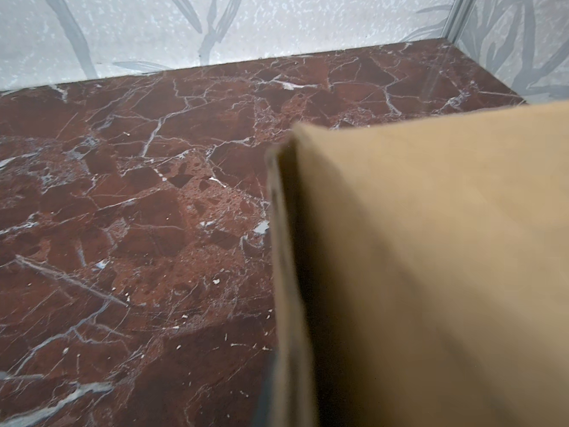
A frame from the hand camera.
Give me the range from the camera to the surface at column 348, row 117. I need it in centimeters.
47.7 cm.
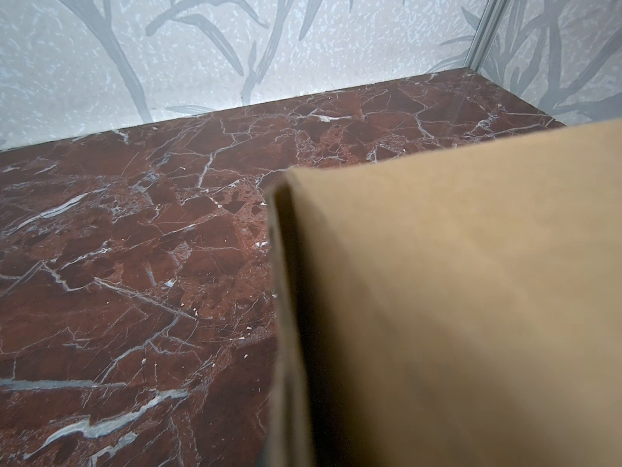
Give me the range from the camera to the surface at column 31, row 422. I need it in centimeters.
22.4 cm.
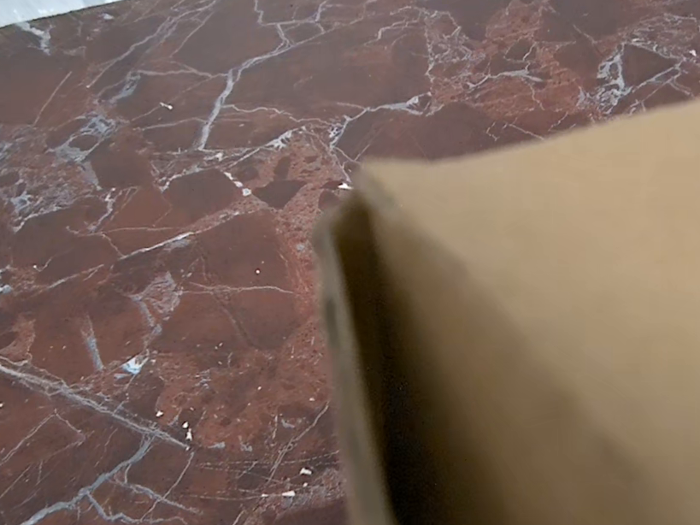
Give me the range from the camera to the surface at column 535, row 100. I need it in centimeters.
38.6 cm.
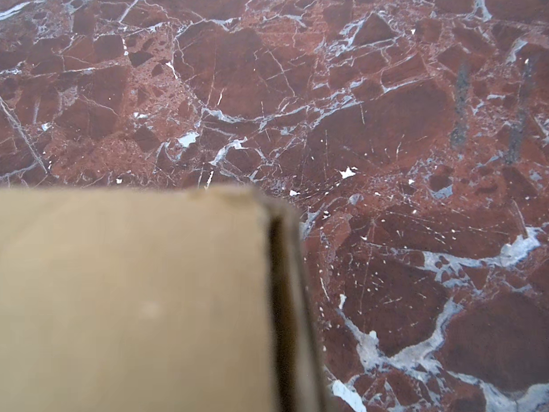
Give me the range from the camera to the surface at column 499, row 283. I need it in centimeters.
23.3 cm.
